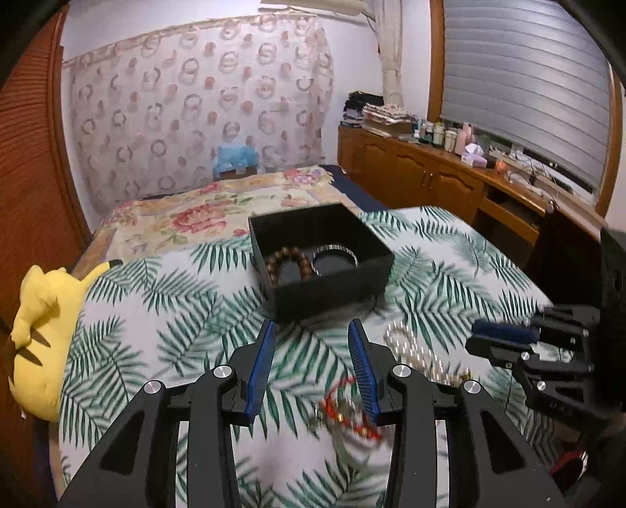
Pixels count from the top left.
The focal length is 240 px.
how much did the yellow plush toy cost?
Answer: can't tell from the photo
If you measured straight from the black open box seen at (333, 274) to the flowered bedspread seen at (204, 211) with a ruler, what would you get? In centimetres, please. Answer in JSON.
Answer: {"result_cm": 104.4}
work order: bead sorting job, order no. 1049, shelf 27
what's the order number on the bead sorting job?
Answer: order no. 1049
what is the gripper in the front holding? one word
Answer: nothing
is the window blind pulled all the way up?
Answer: no, it's down
